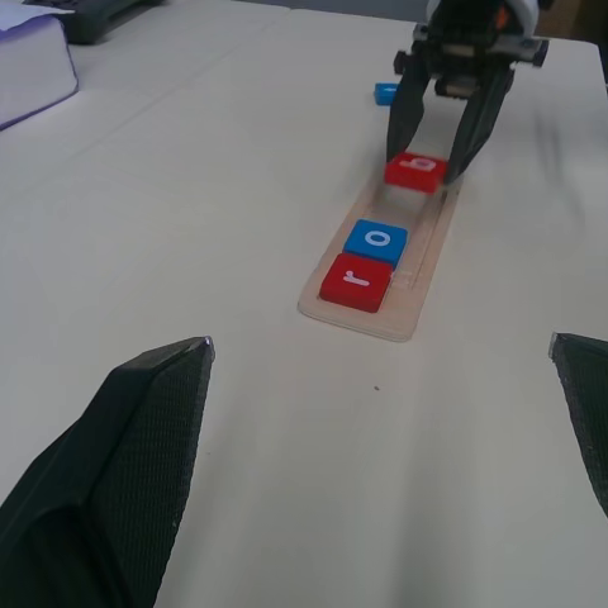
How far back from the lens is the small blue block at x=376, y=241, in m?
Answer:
About 0.278 meters
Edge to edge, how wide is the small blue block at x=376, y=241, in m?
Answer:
About 0.031 meters
